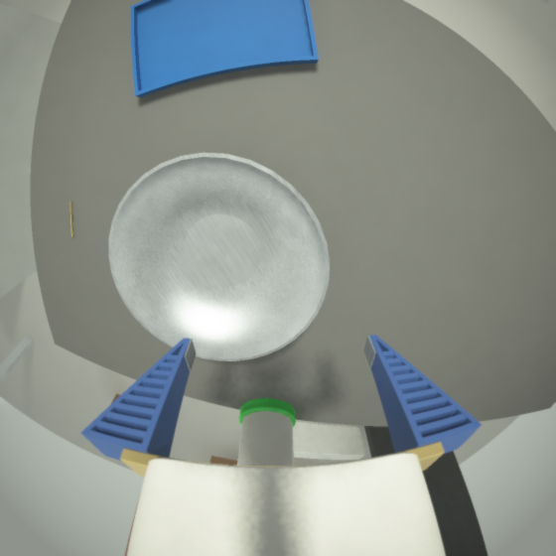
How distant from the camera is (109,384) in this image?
5.613 feet

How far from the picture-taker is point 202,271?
255 mm

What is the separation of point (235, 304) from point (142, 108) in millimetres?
220

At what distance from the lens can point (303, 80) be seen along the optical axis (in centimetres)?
17.4

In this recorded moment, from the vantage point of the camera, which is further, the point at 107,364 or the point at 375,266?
the point at 107,364

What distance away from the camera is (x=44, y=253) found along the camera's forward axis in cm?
24.7

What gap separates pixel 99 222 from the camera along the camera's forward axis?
0.761 feet

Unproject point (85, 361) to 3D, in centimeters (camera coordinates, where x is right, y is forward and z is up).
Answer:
(-153.9, 159.7, -67.2)

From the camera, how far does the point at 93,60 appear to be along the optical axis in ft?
0.481

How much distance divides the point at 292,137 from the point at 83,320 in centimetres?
35.7

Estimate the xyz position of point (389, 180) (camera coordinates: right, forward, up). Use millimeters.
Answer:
(104, 214, 91)

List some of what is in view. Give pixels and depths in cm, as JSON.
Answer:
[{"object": "bowl", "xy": [218, 256], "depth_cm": 24.7}, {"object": "tray", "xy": [215, 39], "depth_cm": 15.1}]

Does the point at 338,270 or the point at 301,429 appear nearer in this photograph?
the point at 338,270

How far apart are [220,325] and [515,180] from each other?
1.271 feet

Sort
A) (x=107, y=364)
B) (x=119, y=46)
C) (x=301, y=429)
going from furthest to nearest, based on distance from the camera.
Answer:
(x=301, y=429) > (x=107, y=364) > (x=119, y=46)

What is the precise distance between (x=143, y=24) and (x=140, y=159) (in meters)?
0.144

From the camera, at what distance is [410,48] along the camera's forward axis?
0.489 feet

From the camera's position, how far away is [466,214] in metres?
0.225
